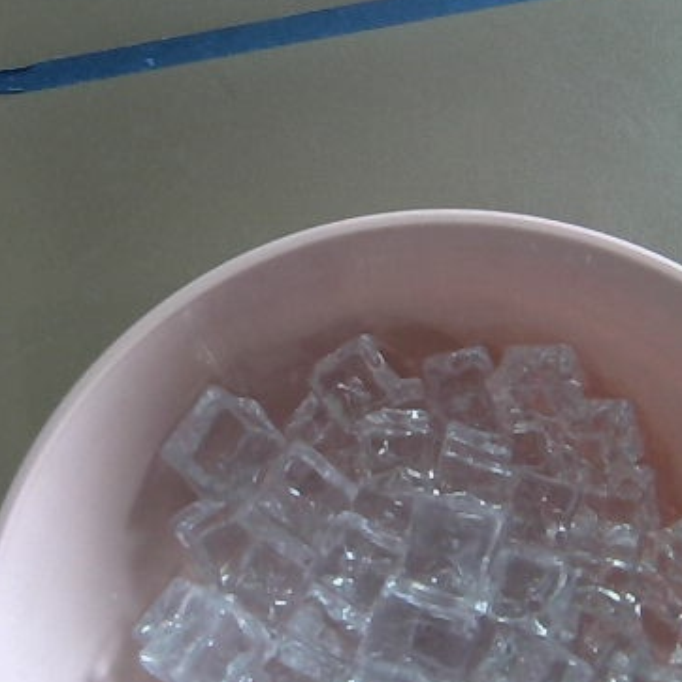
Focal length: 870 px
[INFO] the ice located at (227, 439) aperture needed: 2.5 centimeters
